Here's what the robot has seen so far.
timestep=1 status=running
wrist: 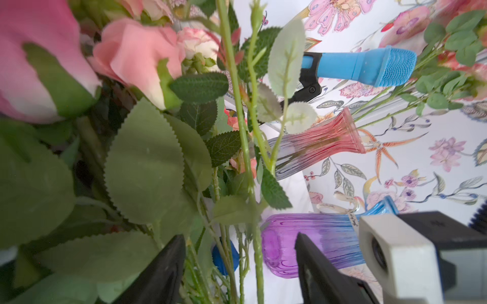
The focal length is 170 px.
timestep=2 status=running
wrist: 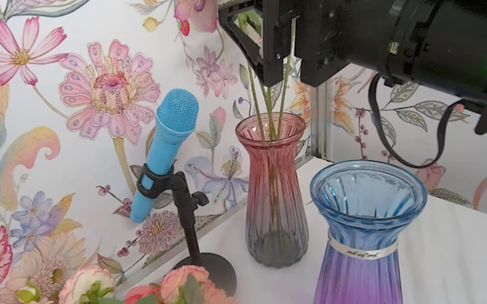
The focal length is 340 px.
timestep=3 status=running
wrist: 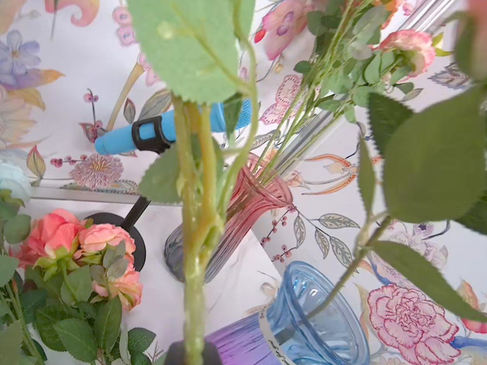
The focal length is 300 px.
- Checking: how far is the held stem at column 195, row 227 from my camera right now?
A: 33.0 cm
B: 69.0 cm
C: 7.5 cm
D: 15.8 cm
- C
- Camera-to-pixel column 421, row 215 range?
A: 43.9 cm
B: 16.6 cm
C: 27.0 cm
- B
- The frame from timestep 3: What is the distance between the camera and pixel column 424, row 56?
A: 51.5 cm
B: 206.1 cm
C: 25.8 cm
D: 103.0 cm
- A
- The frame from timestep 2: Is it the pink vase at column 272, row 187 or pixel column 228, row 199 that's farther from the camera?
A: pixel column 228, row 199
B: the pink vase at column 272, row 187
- A
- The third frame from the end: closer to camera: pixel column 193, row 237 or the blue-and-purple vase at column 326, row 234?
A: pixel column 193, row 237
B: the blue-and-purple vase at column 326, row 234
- A
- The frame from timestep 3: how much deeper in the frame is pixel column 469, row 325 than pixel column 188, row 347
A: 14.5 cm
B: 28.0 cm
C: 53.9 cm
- C
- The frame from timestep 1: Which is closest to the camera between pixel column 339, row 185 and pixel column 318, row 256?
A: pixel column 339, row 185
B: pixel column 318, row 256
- B
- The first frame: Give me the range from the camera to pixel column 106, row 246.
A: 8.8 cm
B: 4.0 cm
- A
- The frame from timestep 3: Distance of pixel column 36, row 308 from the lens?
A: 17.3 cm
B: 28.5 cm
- B
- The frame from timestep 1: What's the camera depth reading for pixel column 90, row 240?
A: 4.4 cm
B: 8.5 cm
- B
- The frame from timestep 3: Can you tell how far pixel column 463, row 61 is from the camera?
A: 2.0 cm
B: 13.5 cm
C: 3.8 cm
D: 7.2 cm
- B
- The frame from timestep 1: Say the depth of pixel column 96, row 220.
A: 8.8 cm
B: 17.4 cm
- A
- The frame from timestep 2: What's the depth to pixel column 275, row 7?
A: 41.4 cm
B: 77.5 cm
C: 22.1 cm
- C
